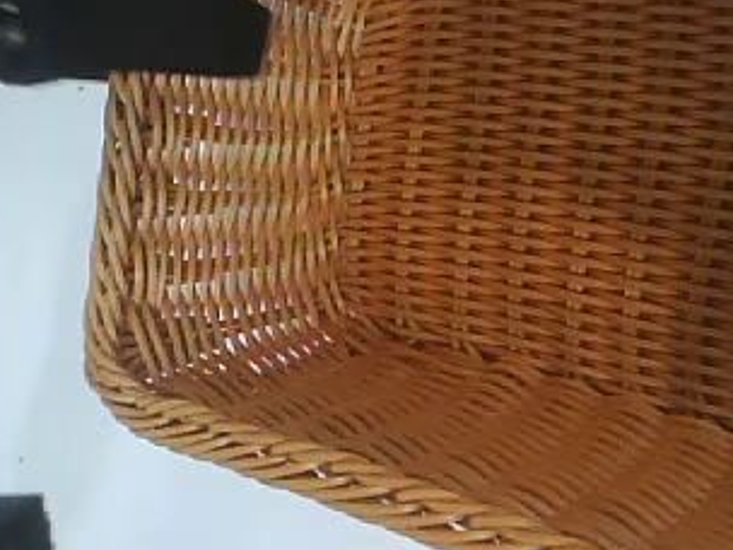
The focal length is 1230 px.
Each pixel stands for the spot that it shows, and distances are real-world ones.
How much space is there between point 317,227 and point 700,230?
144 millimetres

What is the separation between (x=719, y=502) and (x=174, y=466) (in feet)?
0.880

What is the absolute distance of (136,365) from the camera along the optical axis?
38.2 centimetres

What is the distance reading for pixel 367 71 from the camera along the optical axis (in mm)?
426

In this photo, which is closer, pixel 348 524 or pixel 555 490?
pixel 555 490

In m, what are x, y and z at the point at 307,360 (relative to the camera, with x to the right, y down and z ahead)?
(-0.020, 0.028, 0.407)

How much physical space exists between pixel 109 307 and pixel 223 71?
0.081m

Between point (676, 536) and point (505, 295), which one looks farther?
point (505, 295)

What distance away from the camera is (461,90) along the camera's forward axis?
0.401m

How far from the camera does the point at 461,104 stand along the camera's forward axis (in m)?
0.401

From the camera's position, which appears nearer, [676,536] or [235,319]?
[676,536]

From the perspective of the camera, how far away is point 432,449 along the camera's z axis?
1.108 ft

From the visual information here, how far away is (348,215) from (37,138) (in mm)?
206

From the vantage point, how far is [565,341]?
0.370 m

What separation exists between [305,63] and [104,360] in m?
0.119

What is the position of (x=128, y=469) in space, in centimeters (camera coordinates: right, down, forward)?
(-10.0, 8.2, 52.8)

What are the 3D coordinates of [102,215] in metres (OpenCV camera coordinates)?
(-0.081, -0.018, 0.385)

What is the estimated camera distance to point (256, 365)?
1.312ft

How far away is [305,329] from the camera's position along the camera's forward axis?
42.2 cm

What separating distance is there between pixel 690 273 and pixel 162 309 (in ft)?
0.541

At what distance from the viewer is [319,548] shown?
0.451m
